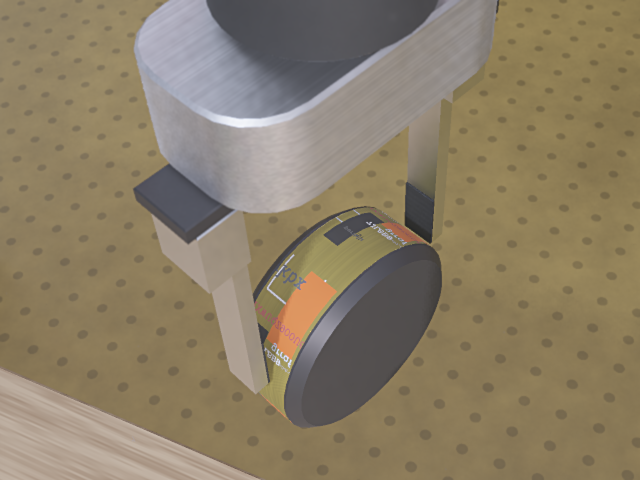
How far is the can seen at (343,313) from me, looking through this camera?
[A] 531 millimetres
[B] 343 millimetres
B
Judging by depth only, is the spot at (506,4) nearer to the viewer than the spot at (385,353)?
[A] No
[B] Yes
A
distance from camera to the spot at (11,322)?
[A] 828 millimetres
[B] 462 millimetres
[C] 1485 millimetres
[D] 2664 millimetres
C
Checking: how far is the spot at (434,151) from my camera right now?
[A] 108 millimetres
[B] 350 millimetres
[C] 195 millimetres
B
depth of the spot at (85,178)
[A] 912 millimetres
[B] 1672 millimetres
B
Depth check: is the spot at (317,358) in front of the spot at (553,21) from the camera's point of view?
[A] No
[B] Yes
B
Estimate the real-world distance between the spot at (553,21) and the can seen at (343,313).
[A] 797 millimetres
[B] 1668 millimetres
B
